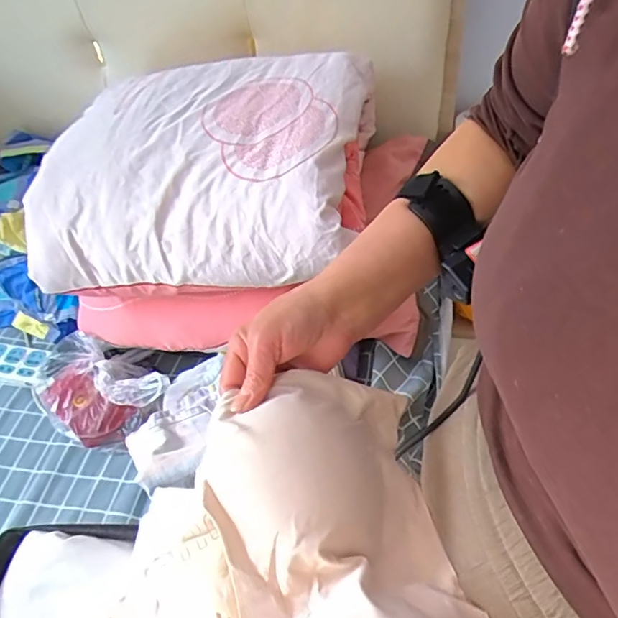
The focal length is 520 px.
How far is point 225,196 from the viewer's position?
2.213 feet

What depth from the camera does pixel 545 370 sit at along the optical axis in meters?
0.20

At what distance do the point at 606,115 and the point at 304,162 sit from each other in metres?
0.49

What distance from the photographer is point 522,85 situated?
324mm

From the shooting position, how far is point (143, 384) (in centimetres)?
82.7

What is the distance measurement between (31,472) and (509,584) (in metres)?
0.78

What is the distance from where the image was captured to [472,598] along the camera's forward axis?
30.9 centimetres

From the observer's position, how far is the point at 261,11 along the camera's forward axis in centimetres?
82.0

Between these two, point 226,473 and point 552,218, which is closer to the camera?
point 552,218

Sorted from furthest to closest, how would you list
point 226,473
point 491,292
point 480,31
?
point 480,31
point 226,473
point 491,292

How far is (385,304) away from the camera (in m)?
0.39

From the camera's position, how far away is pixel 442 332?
0.90 m

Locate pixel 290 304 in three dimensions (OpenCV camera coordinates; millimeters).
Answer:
(-13, -3, 373)

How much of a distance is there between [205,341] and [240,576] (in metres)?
0.51

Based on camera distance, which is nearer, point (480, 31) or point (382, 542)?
point (382, 542)

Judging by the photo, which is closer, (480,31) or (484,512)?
(484,512)

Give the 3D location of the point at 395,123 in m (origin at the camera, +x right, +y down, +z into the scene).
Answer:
(0.163, -0.347, 0.985)

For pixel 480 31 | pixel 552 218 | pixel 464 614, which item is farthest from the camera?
pixel 480 31

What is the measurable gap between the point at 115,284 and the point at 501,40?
823 millimetres

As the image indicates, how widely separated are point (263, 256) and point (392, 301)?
1.008 feet

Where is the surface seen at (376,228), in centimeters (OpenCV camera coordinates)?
(5.2, -6.2, 40.1)

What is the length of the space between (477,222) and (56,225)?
22.32 inches

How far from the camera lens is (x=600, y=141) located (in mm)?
189
